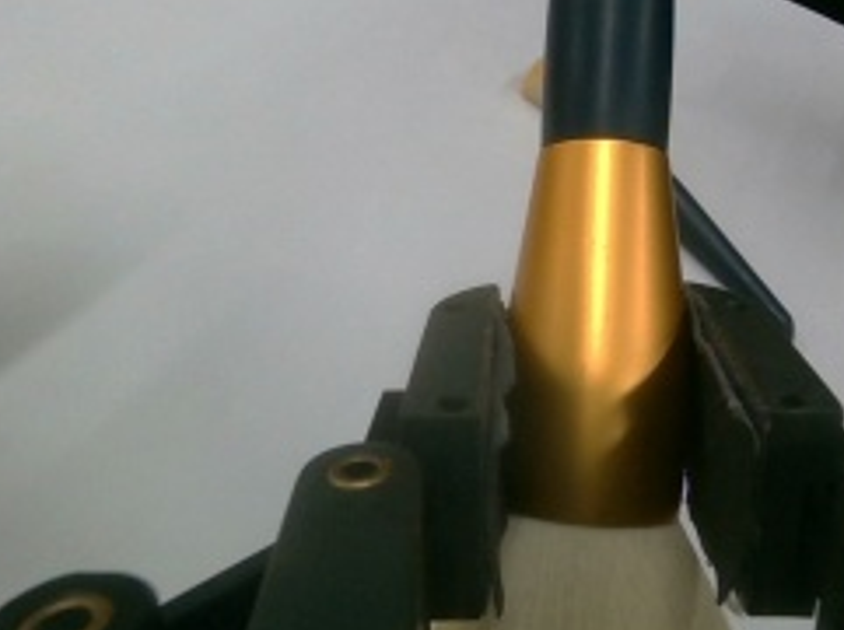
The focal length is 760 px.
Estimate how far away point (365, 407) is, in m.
0.23
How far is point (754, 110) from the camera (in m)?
0.41
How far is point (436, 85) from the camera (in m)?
0.35
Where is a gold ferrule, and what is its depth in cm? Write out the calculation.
Pixel: (597, 404)
Edge pixels: (596, 523), (605, 142)
Apparent size = √((605 - 596)² + (523 - 142)²) = 381 px
Actual size ≈ 4.0 cm
Depth = focal length · actual size / apparent size = 760 · 4.0 / 381 = 8.0 cm
